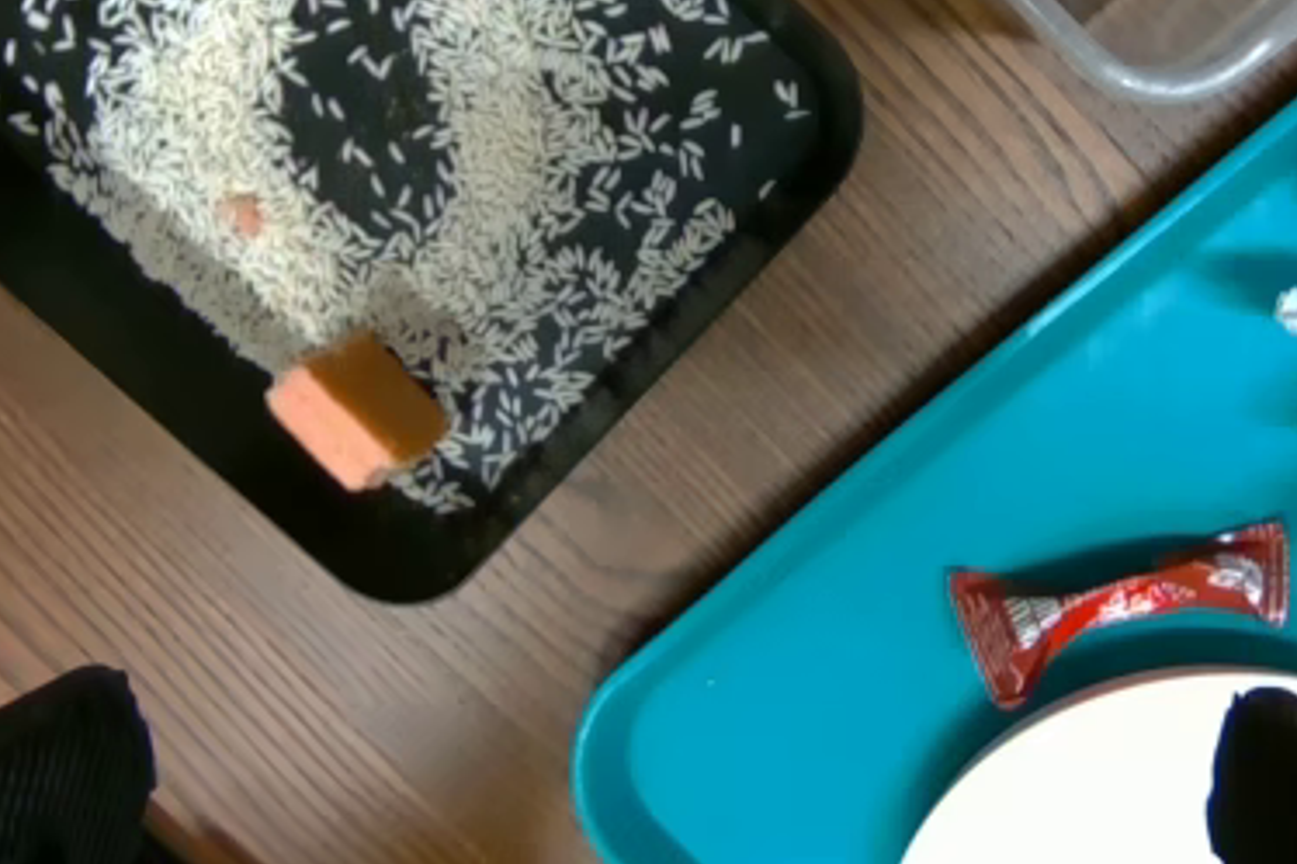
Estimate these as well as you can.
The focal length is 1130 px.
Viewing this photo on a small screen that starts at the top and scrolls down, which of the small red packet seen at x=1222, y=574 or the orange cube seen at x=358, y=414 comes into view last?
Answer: the small red packet
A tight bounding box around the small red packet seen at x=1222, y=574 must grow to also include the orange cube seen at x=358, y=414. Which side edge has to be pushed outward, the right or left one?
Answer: left
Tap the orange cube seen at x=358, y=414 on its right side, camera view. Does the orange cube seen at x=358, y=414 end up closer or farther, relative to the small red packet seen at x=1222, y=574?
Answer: farther
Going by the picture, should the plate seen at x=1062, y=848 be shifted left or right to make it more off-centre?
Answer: right
